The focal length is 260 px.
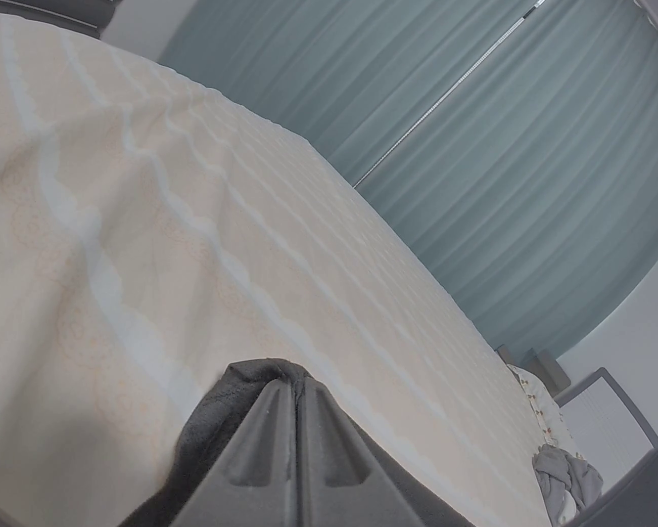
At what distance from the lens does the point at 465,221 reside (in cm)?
129.7

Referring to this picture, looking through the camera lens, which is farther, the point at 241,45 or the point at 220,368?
the point at 241,45

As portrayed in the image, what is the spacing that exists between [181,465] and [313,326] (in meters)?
0.119

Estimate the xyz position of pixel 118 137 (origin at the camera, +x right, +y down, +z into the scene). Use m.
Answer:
(-0.145, -0.088, 0.135)

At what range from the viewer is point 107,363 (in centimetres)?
6.5

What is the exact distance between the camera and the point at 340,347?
0.184 metres

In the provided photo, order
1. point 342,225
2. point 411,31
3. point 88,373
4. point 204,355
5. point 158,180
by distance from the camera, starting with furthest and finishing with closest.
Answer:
point 411,31, point 342,225, point 158,180, point 204,355, point 88,373

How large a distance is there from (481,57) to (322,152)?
39.21 inches

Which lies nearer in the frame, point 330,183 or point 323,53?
point 330,183

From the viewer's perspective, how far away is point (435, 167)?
1251 millimetres

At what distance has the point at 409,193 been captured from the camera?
1.322m

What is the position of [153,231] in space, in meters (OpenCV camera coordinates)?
(-0.090, -0.016, 0.116)

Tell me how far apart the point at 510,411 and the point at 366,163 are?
3.976 ft

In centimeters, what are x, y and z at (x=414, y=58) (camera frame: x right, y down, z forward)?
(47.0, -103.0, 109.9)

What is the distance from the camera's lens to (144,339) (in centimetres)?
8.1

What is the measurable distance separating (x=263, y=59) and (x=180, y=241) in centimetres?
168.3

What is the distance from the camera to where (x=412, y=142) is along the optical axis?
1.241 meters

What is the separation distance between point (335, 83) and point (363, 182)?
1.857 ft

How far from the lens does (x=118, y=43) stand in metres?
1.038

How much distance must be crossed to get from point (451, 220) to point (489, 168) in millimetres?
333

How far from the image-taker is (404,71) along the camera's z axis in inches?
44.71

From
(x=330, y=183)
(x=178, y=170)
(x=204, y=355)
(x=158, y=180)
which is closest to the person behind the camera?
(x=204, y=355)

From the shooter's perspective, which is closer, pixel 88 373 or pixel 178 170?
pixel 88 373
